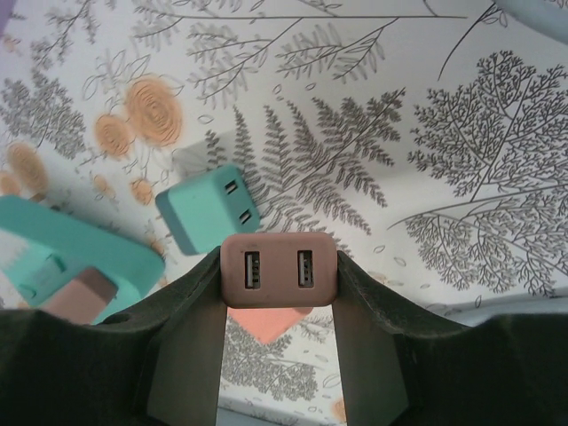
1. Guess how far the loose teal plug at (206, 209) is from the lens. Tell me briefly.
18.2 cm, roughly.
2. the depth at point (364, 216)? Tell me briefly.
Estimated at 17.8 cm.
3. Depth to point (311, 54), please. Answer in a sentence.
I'd say 15.4 cm.
4. Can you estimate how far point (60, 158) is from point (297, 129)? Tell me briefly.
Close to 18.9 cm.
